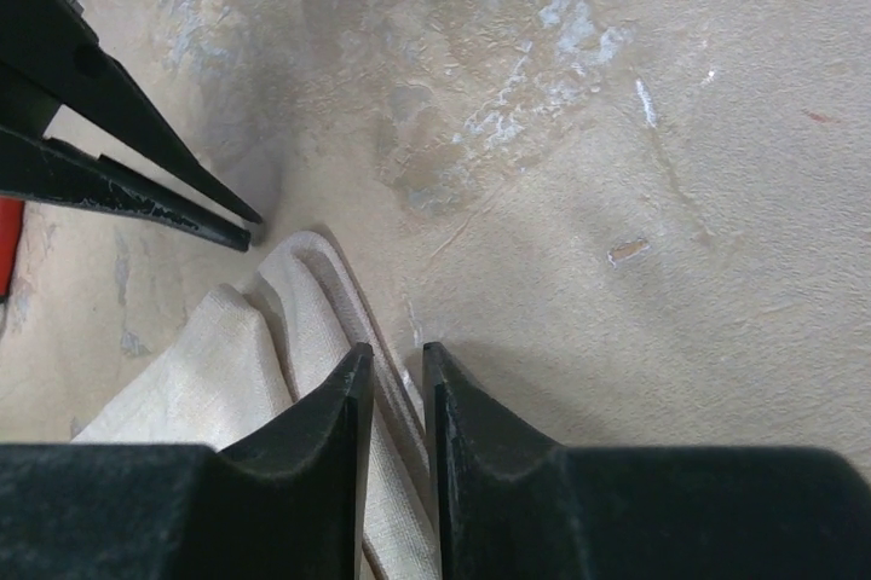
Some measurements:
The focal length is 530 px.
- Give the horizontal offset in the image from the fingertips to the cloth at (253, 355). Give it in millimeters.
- That's 53 mm to the left.
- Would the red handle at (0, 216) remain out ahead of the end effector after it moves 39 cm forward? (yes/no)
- No.
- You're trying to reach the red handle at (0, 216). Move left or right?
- Looks like left.
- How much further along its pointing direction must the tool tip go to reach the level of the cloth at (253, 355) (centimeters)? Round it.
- Estimated 2 cm.
